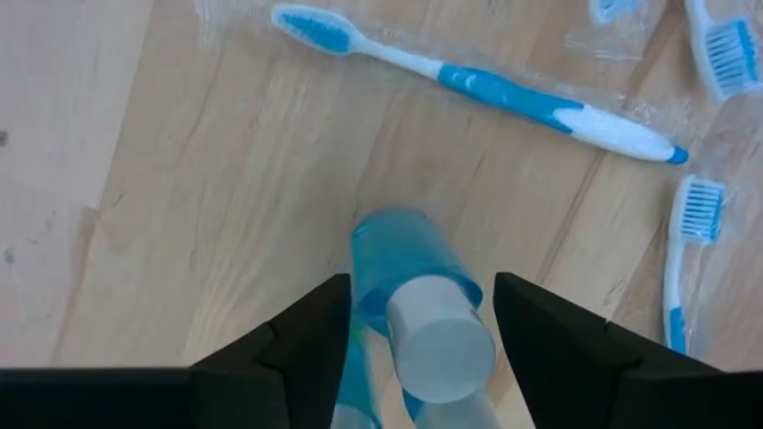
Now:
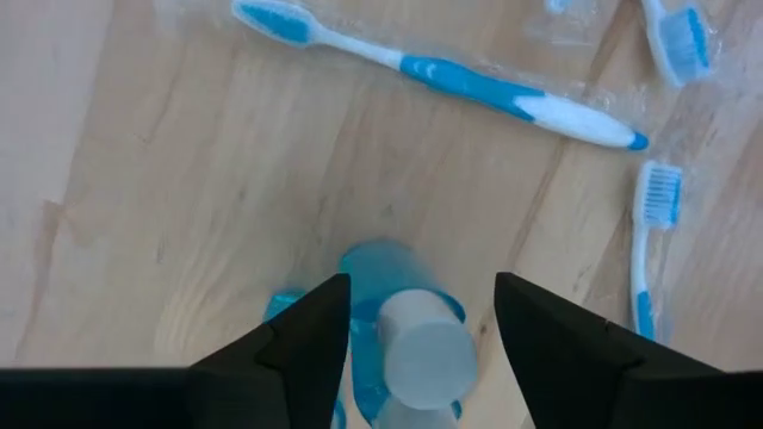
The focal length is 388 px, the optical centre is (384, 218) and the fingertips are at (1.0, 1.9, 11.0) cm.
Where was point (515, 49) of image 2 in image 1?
[556, 59]
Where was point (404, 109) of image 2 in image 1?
[441, 118]
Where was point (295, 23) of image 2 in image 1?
[335, 32]
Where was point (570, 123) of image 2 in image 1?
[608, 136]
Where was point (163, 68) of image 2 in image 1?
[201, 75]
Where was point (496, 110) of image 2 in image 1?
[534, 122]
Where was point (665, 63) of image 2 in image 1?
[710, 76]
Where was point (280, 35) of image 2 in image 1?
[320, 44]
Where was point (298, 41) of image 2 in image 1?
[338, 50]
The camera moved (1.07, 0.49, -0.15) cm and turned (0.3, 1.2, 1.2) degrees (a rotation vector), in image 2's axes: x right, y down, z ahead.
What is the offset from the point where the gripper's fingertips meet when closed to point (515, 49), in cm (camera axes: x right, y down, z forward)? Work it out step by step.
In image 1: (556, 59)
Lens distortion: small
Corrected for the turn = (556, 59) rotated by (-0.3, -1.2, -1.2) degrees = (543, 59)
Parallax in x = 543 − 515 = 28 px
Pixels from centre = 543 − 384 = 159 px
Depth = (focal length × move right − pixels from centre × move ahead) / parallax = (388 × 1.07 − 159 × (-0.15)) / 28 = (415.16 − (-23.85)) / 28 = 439.01 / 28 = 15.7 cm
Right of the camera = (x − centre x) × depth / focal length = (515 − 384) × 15.7 / 388 = 5.3 cm
Down from the camera = (y − centre y) × depth / focal length = (49 − 218) × 15.7 / 388 = -6.8 cm
From the fingertips = (right, down, depth) − fingertips = (5.3, -6.8, 15.7) − (1.0, 1.9, 11.0) = (4.3, -8.7, 4.7) cm
Between the fingers? no
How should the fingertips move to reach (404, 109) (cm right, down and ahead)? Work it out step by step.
In image 1: (441, 118)
Lens distortion: small
Corrected for the turn = (441, 118) rotated by (-0.3, -1.2, -1.2) degrees = (431, 119)
Parallax in x = 431 − 404 = 27 px
Pixels from centre = 431 − 384 = 47 px
Depth = (focal length × move right − pixels from centre × move ahead) / parallax = (388 × 1.07 − 47 × (-0.15)) / 27 = (415.16 − (-7.05)) / 27 = 422.21 / 27 = 15.6 cm
Right of the camera = (x − centre x) × depth / focal length = (404 − 384) × 15.6 / 388 = 0.8 cm
Down from the camera = (y − centre y) × depth / focal length = (109 − 218) × 15.6 / 388 = -4.4 cm
From the fingertips = (right, down, depth) − fingertips = (0.8, -4.4, 15.6) − (1.0, 1.9, 11.0) = (-0.2, -6.3, 4.6) cm
Between the fingers? no
